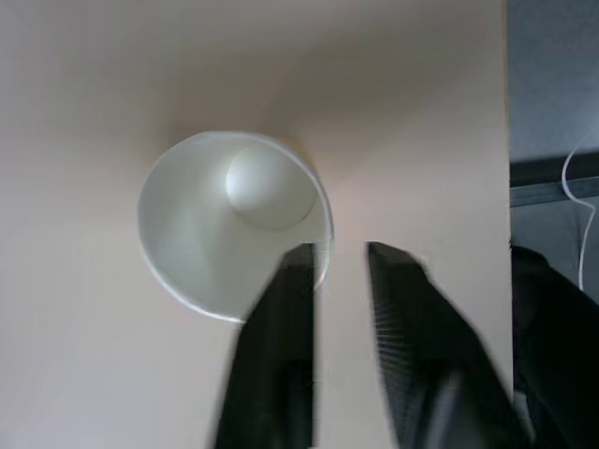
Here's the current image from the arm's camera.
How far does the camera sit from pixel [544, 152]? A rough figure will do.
91 cm
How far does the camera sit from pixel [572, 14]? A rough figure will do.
83 cm
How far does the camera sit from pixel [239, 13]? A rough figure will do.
20 cm
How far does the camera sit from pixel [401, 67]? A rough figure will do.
20 cm
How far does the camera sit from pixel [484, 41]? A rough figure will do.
20 cm
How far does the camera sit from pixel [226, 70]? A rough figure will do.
21 cm
